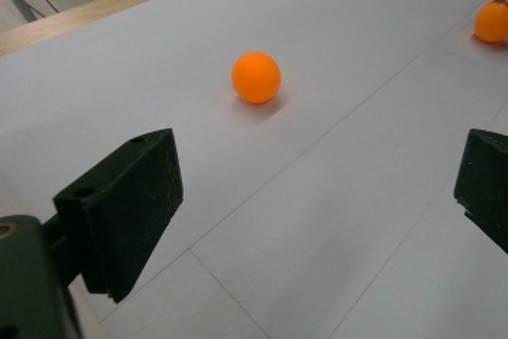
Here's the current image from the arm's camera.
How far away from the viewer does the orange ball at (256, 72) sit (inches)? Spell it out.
nine inches
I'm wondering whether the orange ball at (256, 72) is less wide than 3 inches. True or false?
true
